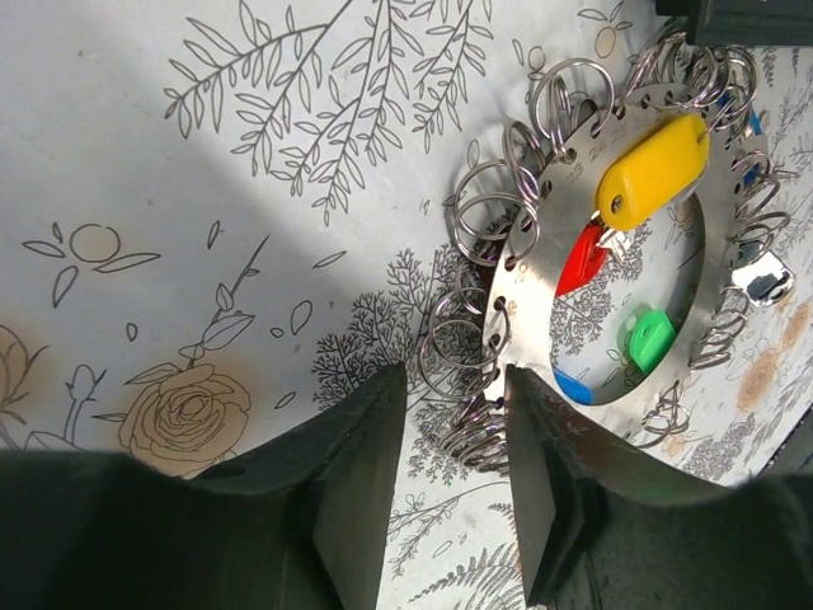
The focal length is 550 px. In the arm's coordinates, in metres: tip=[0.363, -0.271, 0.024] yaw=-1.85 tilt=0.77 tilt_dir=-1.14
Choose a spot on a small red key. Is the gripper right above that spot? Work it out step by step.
Small red key: at (586, 259)
Spot straight below the gripper: (424, 363)
Gap right in the picture ≈ 0.059 m
Gap up in the picture ≈ 0.021 m
Picture right, in the arm's axes = (cos(yaw), sin(yaw)) = (cos(-1.85), sin(-1.85)) = (-0.276, -0.961)
Picture up, in the arm's axes = (-sin(yaw), cos(yaw)) = (0.961, -0.276)
Move = gap right × picture right + gap up × picture up = 0.059 × (-0.276, -0.961) + 0.021 × (0.961, -0.276) = (0.004, -0.062) m
Goal = tip + move = (0.363, -0.271) + (0.004, -0.062) = (0.367, -0.333) m
Length of the move = √(0.004² + (-0.062)²) = 0.062 m
Lined up (within 0.02 m)? 0.062 ≥ 0.02, so no
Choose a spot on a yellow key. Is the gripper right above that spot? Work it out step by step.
Yellow key: at (665, 162)
Spot straight below the gripper: (424, 363)
Gap right in the picture ≈ 0.079 m
Gap up in the picture ≈ 0.052 m
Picture right, in the arm's axes = (cos(yaw), sin(yaw)) = (cos(-1.85), sin(-1.85)) = (-0.276, -0.961)
Picture up, in the arm's axes = (-sin(yaw), cos(yaw)) = (0.961, -0.276)
Move = gap right × picture right + gap up × picture up = 0.079 × (-0.276, -0.961) + 0.052 × (0.961, -0.276) = (0.028, -0.090) m
Goal = tip + move = (0.363, -0.271) + (0.028, -0.090) = (0.391, -0.361) m
Length of the move = √(0.028² + (-0.090)²) = 0.094 m
Lined up (within 0.02 m)? 0.094 ≥ 0.02, so no
